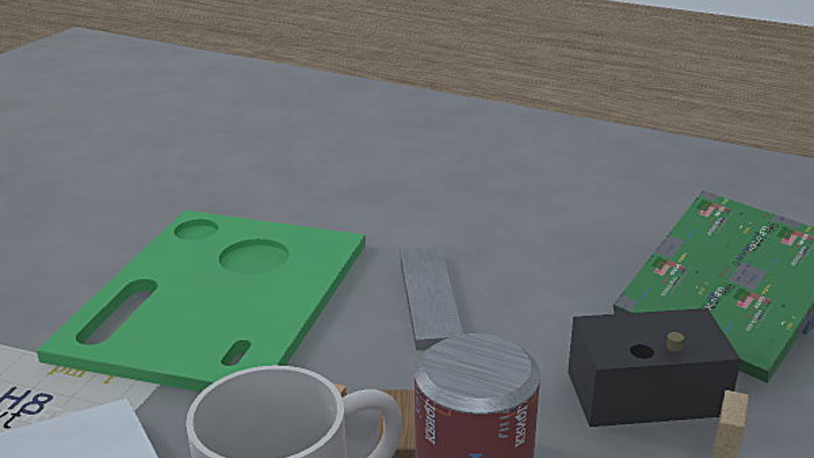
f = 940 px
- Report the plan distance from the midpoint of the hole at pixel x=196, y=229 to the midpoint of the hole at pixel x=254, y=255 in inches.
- 3 in.
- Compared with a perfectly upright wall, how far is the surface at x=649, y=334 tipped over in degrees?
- 90 degrees.
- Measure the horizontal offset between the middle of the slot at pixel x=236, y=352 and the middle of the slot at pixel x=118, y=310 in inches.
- 4 in.
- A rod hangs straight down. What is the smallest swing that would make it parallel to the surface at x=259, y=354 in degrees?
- 90 degrees.
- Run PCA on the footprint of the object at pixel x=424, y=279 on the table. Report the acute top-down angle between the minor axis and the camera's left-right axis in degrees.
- 5 degrees.
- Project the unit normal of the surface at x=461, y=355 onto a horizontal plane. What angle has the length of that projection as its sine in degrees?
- 0 degrees.
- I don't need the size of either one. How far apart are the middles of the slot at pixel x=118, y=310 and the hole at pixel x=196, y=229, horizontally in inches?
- 5 in.
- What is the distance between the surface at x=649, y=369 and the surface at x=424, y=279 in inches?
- 8 in.
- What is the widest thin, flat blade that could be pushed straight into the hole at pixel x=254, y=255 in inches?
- 2 in.
